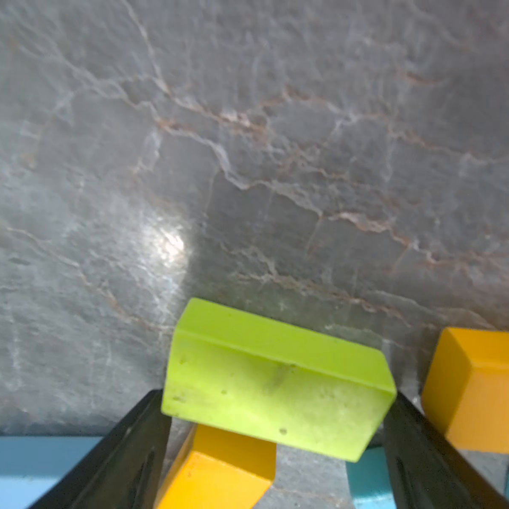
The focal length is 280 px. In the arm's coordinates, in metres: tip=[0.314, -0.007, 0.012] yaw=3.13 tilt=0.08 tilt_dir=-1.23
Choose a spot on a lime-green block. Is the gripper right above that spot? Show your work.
Lime-green block: at (270, 380)
Spot straight below the gripper: (273, 407)
Gap right in the image ≈ 0.000 m
Gap up in the image ≈ 0.024 m
Image right, in the arm's axes = (cos(yaw), sin(yaw)) = (cos(3.13), sin(3.13)) = (-1.000, 0.012)
Image up, in the arm's axes = (-sin(yaw), cos(yaw)) = (-0.012, -1.000)
Move = gap right × image right + gap up × image up = 0.000 × (-1.000, 0.012) + 0.024 × (-0.012, -1.000) = (0.000, -0.024) m
Goal = tip + move = (0.314, -0.007) + (0.000, -0.024) = (0.314, -0.031) m
Distance to move = √(0.000² + (-0.024)²) = 0.024 m
Lined up (within 0.02 m)? 0.024 ≥ 0.02, so no
